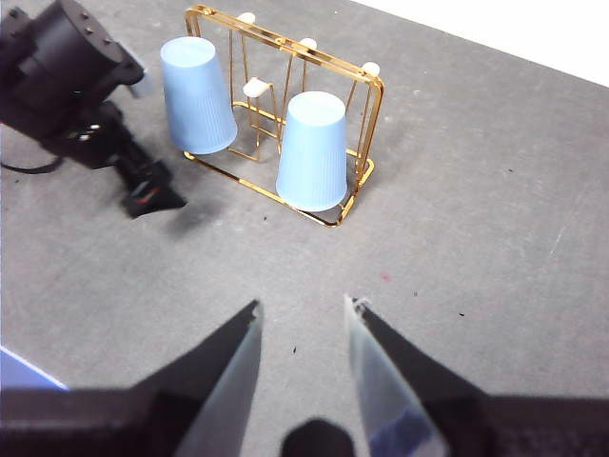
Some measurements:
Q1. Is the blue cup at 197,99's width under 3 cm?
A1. no

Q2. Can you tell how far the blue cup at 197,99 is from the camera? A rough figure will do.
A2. 0.44 m

